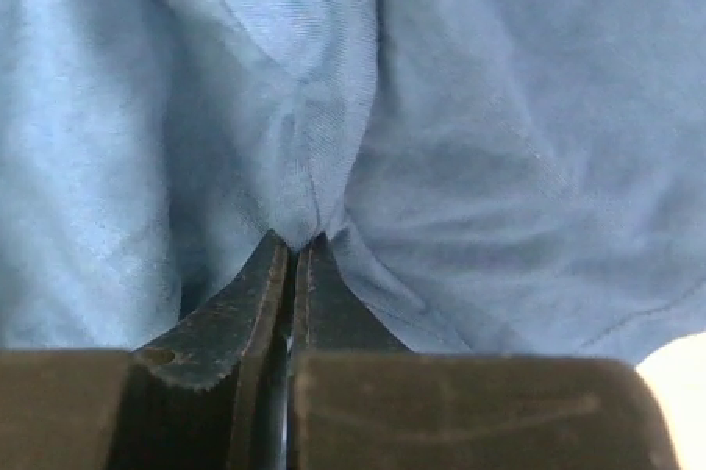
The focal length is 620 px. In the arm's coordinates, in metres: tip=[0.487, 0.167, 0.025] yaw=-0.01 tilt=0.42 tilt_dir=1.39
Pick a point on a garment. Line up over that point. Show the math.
Garment: pixel (127, 35)
Where the gripper would land: (296, 244)
Error right in the picture ≈ -0.032 m
Error up in the picture ≈ 0.054 m
Picture right, in the arm's axes = (cos(yaw), sin(yaw)) = (cos(-0.01), sin(-0.01)) = (1.000, -0.010)
Picture up, in the arm's axes = (-sin(yaw), cos(yaw)) = (0.010, 1.000)
Move = error right × picture right + error up × picture up = -0.032 × (1.000, -0.010) + 0.054 × (0.010, 1.000) = (-0.031, 0.054) m
New position = tip + move = (0.487, 0.167) + (-0.031, 0.054) = (0.456, 0.221) m
Distance to move = √((-0.031)² + 0.054²) = 0.062 m
Lined up already (within 0.02 m)? 0.062 ≥ 0.02, so no
